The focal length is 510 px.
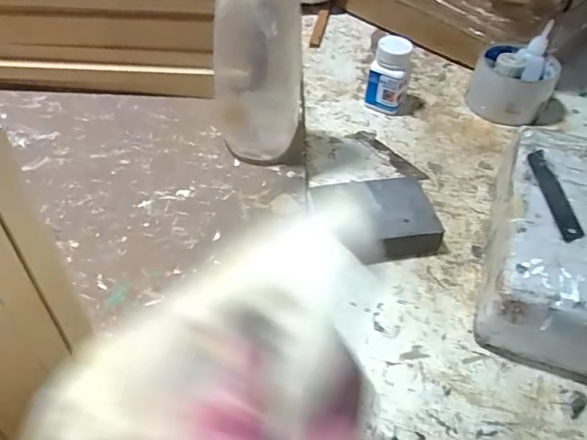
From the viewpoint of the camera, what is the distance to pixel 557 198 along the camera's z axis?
386 millimetres

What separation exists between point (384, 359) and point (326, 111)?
311 mm

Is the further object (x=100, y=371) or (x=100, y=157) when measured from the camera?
(x=100, y=157)

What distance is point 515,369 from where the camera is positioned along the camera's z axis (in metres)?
0.358

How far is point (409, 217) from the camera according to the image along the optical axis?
1.390ft

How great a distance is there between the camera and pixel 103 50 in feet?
1.724

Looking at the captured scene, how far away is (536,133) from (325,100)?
23.3cm

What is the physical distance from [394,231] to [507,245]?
89 millimetres

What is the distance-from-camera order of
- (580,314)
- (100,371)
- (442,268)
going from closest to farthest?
(100,371) < (580,314) < (442,268)

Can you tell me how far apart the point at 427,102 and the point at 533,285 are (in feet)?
1.045

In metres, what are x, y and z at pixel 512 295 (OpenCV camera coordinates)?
(0.140, 0.049, 0.328)

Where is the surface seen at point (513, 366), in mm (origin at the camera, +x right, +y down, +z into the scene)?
(155, 103, 360)

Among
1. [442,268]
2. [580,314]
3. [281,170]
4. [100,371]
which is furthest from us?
[281,170]

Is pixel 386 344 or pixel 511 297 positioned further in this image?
pixel 386 344

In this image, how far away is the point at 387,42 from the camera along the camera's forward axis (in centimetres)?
53.8

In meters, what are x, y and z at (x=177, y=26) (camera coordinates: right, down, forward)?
(-0.114, -0.191, 0.504)

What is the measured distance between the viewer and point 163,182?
45.5 centimetres

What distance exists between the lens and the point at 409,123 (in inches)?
22.14

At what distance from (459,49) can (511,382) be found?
1.438ft

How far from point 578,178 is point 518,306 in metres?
0.142

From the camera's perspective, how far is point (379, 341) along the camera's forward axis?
1.207 ft

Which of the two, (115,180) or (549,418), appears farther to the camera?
(115,180)

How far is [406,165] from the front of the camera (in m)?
0.511
